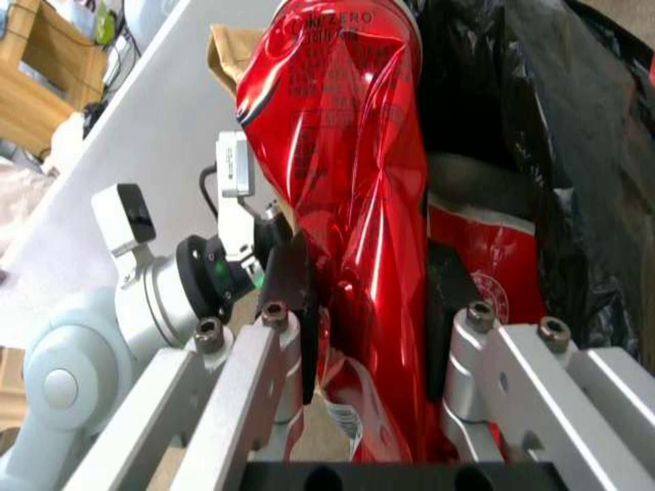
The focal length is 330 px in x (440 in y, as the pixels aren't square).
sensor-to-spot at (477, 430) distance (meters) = 0.086
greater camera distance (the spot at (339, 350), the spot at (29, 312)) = spot at (29, 312)
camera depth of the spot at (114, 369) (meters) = 0.293
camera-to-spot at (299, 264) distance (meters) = 0.102
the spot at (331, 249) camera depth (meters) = 0.099
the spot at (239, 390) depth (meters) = 0.062
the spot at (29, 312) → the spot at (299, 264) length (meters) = 0.947
